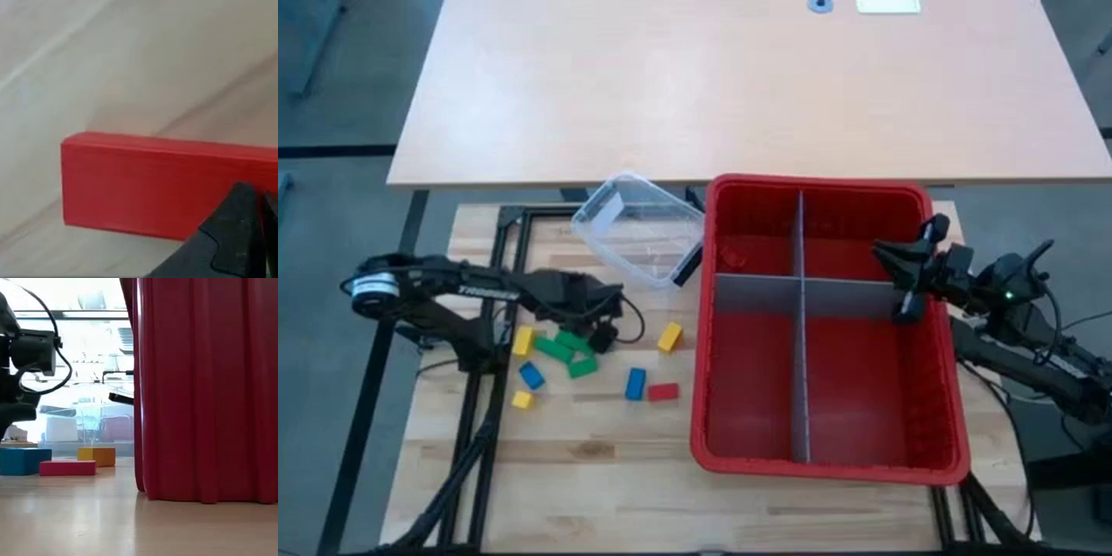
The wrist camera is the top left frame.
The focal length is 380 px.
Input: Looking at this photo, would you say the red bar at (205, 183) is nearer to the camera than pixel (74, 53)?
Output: Yes.
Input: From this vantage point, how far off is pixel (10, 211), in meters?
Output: Roughly 0.155 meters.
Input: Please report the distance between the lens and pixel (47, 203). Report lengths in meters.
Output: Roughly 0.148 meters.
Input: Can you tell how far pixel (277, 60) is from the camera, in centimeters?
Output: Roughly 10.5 centimeters.
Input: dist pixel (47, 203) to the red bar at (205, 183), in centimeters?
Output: Roughly 6.7 centimeters.
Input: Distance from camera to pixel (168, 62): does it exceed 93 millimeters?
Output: Yes.
